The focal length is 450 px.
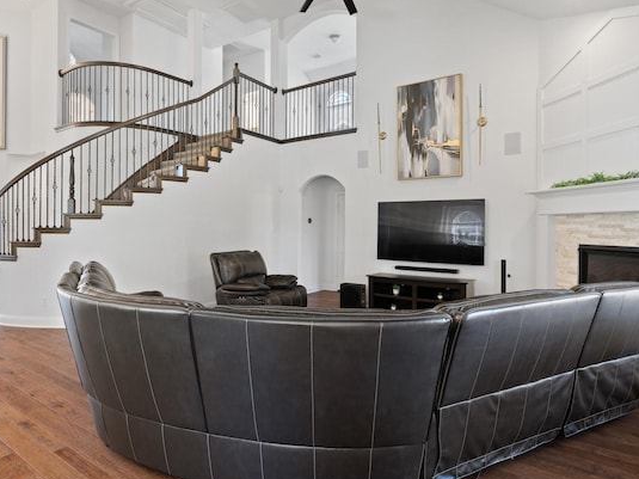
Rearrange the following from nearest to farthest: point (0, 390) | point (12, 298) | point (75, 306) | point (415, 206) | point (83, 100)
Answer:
point (75, 306) < point (0, 390) < point (12, 298) < point (415, 206) < point (83, 100)

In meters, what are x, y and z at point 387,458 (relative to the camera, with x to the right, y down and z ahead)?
(0.27, 0.88, 1.83)

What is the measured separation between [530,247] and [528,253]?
0.08 metres

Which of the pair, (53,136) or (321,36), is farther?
(321,36)

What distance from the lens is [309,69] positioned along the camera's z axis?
11.7 metres

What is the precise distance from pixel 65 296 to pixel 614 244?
4.53 metres

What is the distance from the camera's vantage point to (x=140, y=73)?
7.62 meters

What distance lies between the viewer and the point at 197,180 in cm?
641

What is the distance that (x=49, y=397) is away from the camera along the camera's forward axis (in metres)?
3.16

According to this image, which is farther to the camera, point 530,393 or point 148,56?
point 148,56

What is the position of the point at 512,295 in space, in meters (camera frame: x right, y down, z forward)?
(0.90, 0.26, 2.09)

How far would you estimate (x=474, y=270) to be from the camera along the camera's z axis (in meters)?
5.94

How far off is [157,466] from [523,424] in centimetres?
178

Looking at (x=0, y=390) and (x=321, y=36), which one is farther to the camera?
(x=321, y=36)

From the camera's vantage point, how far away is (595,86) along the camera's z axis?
4.50 metres

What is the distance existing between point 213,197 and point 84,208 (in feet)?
7.11

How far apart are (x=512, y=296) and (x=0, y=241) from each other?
674 cm

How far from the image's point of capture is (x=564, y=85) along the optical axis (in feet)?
16.3

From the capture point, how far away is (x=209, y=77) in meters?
9.81

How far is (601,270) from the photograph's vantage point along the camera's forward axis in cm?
450

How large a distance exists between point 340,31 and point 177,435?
9234 millimetres

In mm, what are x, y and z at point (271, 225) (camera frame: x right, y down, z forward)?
(-833, -254, 7760)

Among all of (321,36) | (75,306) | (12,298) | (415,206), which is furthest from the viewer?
(321,36)
